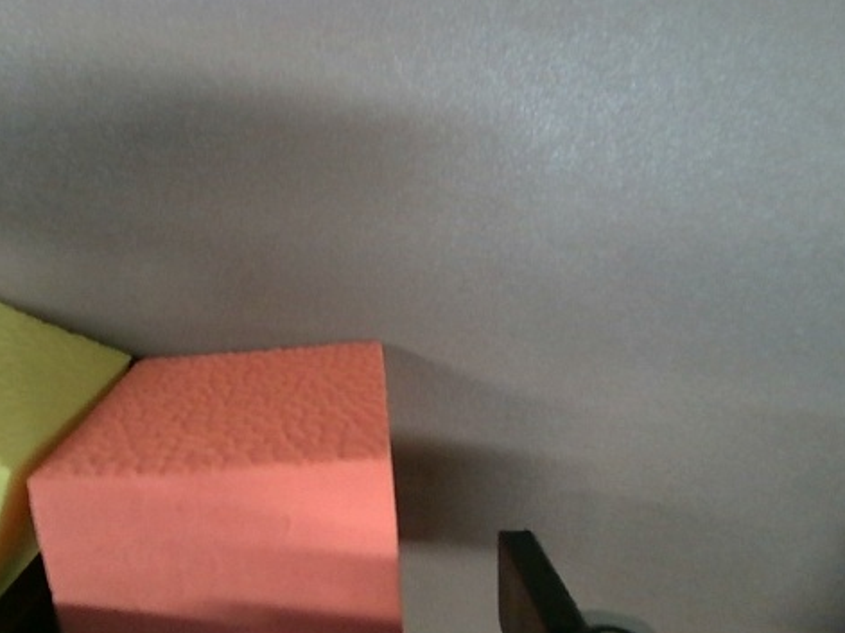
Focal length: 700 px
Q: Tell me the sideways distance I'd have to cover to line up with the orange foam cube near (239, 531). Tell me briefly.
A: From here, 6 millimetres left.
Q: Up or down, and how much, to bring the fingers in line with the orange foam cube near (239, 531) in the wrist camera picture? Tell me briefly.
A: Nudge it 27 millimetres up.
